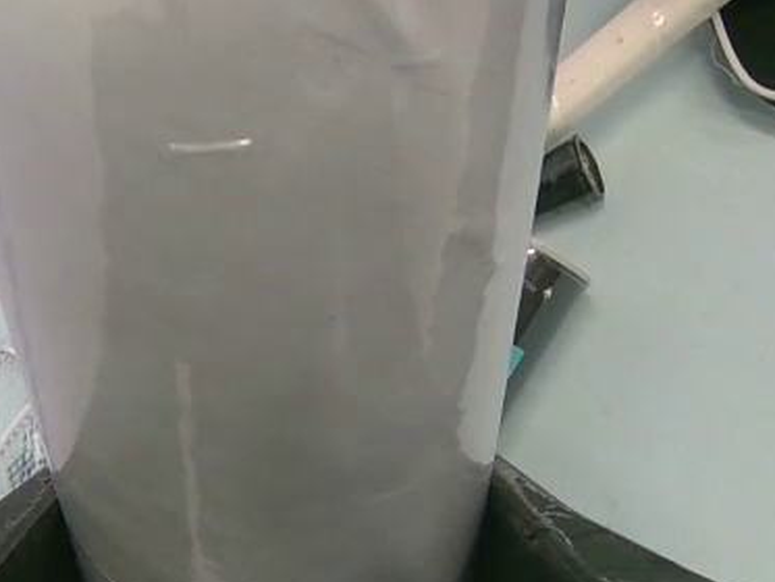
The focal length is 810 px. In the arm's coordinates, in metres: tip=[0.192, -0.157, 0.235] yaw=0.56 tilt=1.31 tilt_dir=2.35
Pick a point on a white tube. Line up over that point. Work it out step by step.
White tube: at (237, 82)
Where the gripper would land: (671, 562)
Gap right in the picture ≈ 0.056 m, ignoring height (the point only appears left of the landing spot because of the viewpoint)
Gap up in the picture ≈ 0.012 m
Picture right, in the arm's axes = (cos(yaw), sin(yaw)) = (cos(0.56), sin(0.56)) = (0.847, 0.531)
Picture up, in the arm's axes = (-sin(yaw), cos(yaw)) = (-0.531, 0.847)
Move = gap right × picture right + gap up × picture up = 0.056 × (0.847, 0.531) + 0.012 × (-0.531, 0.847) = (0.041, 0.040) m
Goal = tip + move = (0.192, -0.157) + (0.041, 0.040) = (0.233, -0.117) m
Distance to move = √(0.041² + 0.040²) = 0.057 m
Lined up before moving (within 0.02 m)? 0.057 ≥ 0.02, so no
